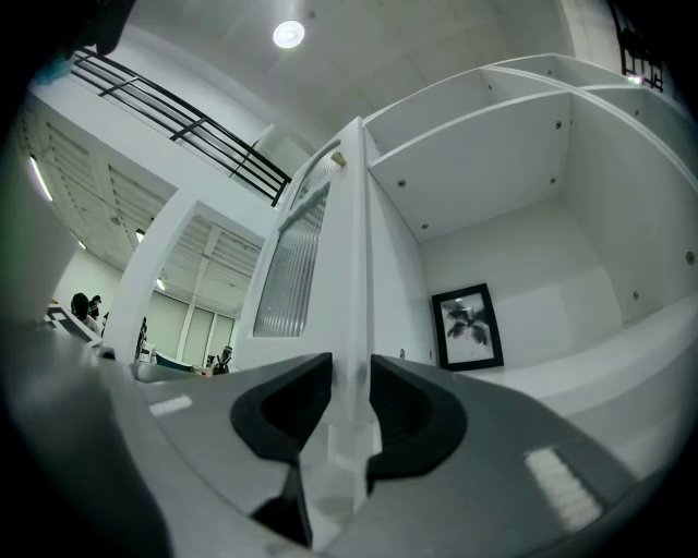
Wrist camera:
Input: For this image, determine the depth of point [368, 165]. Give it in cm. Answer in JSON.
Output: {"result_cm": 24.7}
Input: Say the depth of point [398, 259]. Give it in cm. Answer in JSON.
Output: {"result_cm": 22.5}
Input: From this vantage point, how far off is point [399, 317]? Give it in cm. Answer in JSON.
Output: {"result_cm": 17.5}
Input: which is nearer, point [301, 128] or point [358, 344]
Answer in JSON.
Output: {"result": "point [358, 344]"}
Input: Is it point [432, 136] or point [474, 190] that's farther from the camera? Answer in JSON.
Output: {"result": "point [474, 190]"}
